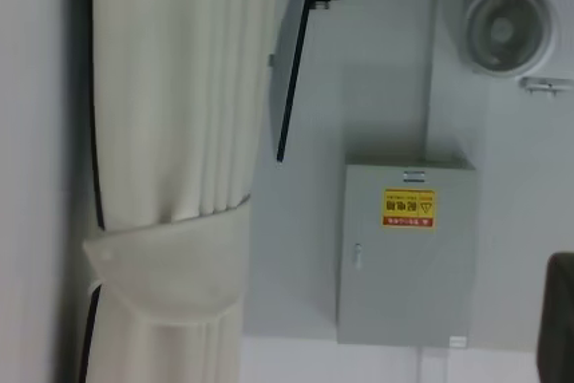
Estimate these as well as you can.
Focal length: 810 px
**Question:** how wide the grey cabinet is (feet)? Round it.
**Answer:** about 2 feet

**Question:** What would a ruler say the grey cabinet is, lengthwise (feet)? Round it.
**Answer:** about 3 feet

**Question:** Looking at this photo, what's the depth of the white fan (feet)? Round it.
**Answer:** about 9 feet

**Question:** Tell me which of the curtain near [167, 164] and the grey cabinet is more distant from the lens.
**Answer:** the grey cabinet

